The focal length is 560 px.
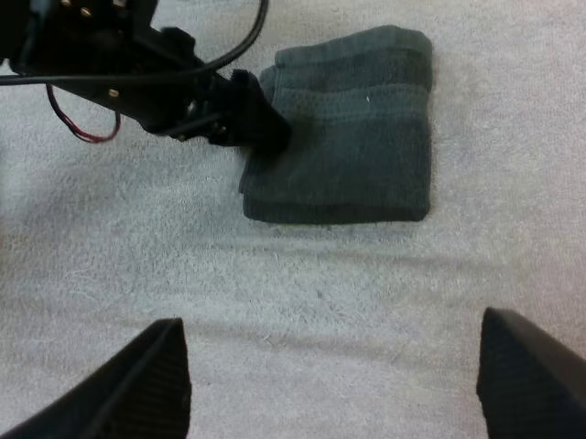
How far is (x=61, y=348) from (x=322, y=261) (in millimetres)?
245

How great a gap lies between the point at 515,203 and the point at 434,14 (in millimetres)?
179

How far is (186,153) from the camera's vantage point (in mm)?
510

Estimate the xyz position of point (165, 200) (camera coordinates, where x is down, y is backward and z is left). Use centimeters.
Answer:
(-2.5, -50.2, 12.1)

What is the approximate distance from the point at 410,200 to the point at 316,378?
0.150 metres

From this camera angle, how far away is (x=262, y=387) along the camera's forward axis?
42.4 centimetres

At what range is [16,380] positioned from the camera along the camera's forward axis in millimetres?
497

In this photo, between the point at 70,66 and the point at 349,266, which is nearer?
the point at 70,66

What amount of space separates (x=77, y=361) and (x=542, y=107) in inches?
16.88

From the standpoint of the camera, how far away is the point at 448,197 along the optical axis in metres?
0.421

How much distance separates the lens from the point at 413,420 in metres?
0.384

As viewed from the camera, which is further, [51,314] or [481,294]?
[51,314]

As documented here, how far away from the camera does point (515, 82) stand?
16.93 inches

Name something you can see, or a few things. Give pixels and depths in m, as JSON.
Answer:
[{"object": "towel", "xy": [352, 129], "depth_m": 0.449}]

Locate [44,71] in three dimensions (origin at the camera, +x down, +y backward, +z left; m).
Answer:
(-0.088, -0.314, 0.143)

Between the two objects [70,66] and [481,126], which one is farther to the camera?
[481,126]

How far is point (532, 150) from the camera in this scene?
411 mm

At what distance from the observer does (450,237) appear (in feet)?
1.351
